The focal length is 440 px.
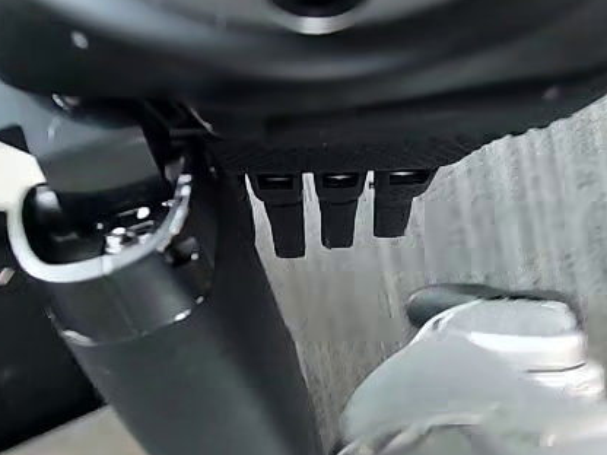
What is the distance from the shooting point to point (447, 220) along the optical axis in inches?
23.88

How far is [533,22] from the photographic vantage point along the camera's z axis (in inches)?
1.92

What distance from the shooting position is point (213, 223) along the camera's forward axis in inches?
2.54

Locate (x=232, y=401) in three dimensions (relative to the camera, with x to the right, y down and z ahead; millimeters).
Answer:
(-12, 31, 74)

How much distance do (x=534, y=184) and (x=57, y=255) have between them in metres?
0.618

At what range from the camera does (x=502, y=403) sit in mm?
167

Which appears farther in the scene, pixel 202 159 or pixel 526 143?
pixel 526 143

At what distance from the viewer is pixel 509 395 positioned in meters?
0.172

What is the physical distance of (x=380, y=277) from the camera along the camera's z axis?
628 mm

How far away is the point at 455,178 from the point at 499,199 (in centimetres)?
6.0

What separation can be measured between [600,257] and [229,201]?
621mm

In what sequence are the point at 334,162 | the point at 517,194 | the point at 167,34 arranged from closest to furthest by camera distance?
1. the point at 167,34
2. the point at 334,162
3. the point at 517,194

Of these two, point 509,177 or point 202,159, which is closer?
point 202,159

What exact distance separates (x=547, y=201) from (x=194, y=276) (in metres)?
0.611

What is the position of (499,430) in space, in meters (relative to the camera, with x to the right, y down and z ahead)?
(0.069, 0.072, 0.151)

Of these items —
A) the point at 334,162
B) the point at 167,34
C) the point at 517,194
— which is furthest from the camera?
the point at 517,194

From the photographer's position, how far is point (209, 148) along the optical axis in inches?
2.60

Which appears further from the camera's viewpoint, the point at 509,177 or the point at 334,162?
the point at 509,177

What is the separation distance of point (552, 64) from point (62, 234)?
0.213 feet

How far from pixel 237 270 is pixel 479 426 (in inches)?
5.11

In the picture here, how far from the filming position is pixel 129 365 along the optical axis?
0.063 m

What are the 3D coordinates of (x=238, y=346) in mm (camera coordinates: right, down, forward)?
(-11, 19, 69)

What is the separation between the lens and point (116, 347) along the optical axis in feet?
0.199
